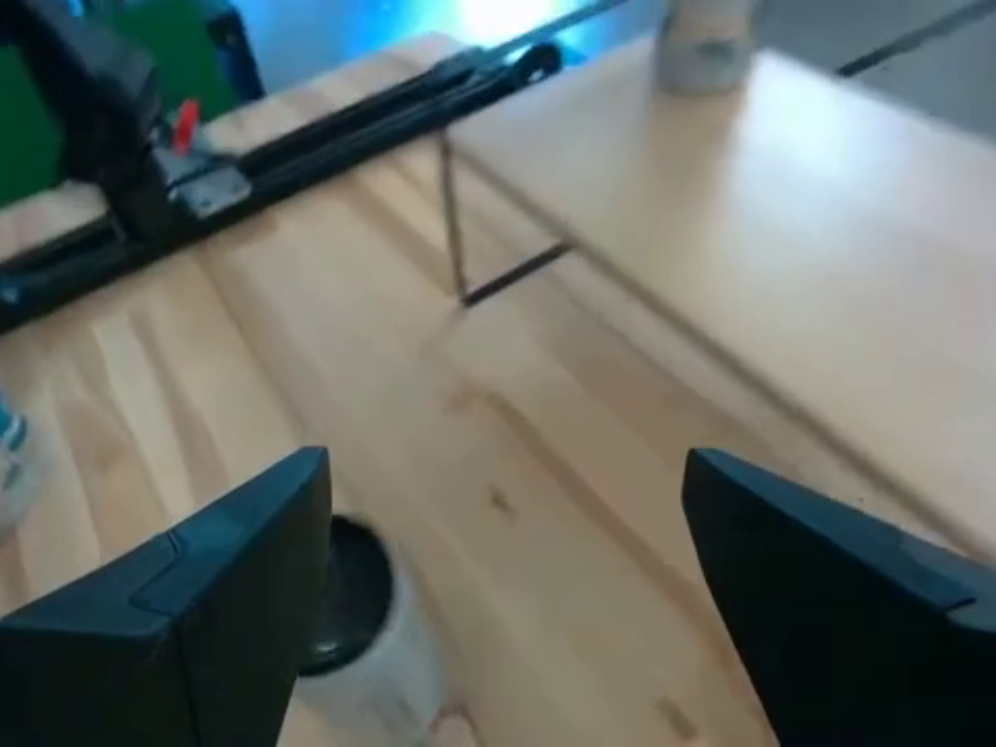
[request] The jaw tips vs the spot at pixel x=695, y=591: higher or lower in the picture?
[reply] In the picture, the jaw tips appear higher than the spot at pixel x=695, y=591.
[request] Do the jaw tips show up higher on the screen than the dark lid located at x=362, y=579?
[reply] Yes.
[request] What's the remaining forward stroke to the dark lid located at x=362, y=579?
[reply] About 8.6 centimetres, forward only.
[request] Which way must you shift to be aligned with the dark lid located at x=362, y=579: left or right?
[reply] I'm going with left.
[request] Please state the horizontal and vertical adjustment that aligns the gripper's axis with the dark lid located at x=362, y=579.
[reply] It's 4.3 centimetres left and 8.5 centimetres down in the gripper's frame.
